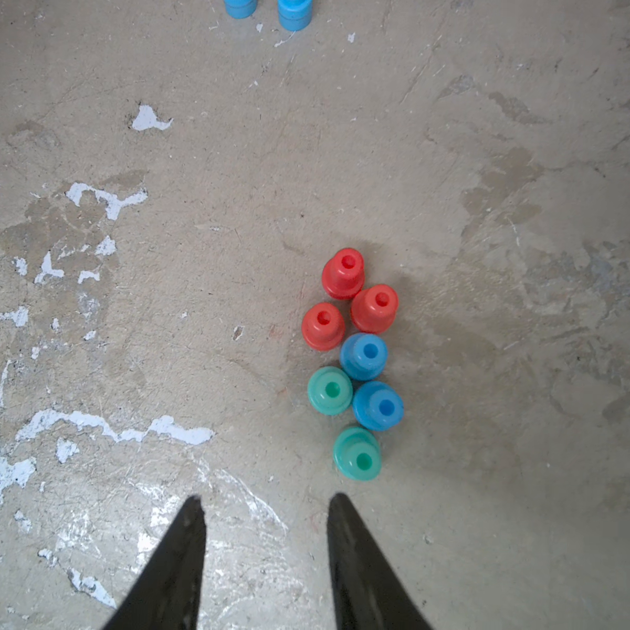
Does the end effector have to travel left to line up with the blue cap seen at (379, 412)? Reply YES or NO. NO
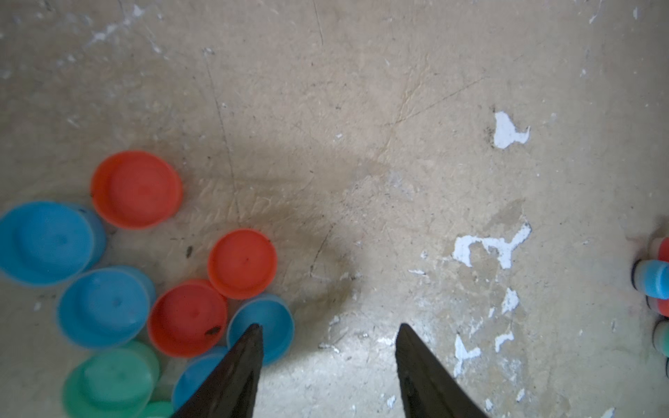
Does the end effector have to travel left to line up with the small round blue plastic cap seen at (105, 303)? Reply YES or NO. YES
